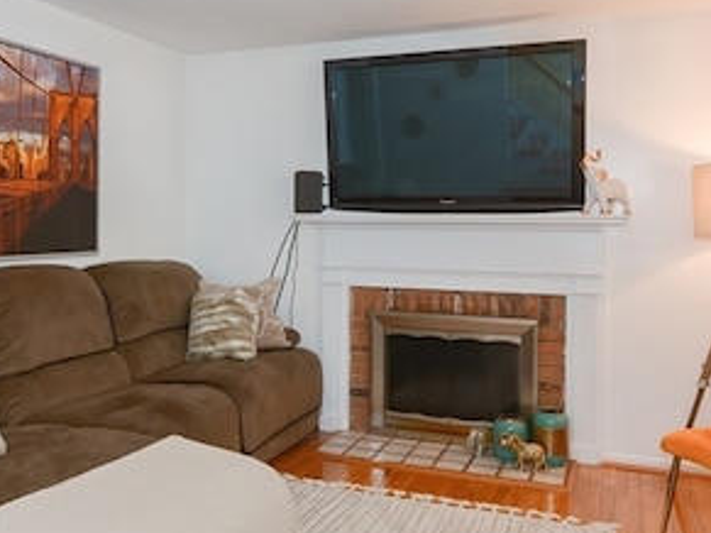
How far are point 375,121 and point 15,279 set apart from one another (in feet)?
6.90

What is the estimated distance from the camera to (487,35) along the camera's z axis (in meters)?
4.13

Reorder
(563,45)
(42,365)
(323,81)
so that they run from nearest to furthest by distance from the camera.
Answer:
(42,365) < (563,45) < (323,81)

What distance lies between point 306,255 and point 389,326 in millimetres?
679

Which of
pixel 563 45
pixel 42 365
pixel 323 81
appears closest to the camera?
pixel 42 365

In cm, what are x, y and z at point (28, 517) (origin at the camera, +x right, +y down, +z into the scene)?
(-82, 62, 182)

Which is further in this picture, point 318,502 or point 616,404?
point 616,404

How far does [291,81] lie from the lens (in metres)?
4.56

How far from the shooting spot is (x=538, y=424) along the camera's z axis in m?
3.96

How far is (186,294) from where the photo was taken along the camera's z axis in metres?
4.23

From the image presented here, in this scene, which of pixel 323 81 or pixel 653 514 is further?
pixel 323 81

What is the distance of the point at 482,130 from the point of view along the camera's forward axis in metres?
3.97

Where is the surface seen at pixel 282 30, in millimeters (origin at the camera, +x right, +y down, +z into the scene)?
(-429, -1363, 4160)

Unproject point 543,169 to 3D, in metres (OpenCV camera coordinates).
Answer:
(0.97, -0.51, 3.90)

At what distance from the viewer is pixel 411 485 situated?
12.0 feet

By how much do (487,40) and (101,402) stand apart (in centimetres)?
279

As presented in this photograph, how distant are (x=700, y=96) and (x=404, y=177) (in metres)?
1.55

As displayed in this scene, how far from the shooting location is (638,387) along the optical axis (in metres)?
3.99

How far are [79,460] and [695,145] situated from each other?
325cm

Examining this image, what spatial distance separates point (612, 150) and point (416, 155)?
1.03m

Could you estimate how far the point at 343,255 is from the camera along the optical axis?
4.44 meters

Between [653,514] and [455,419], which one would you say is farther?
[455,419]

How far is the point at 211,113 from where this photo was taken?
4.75 m
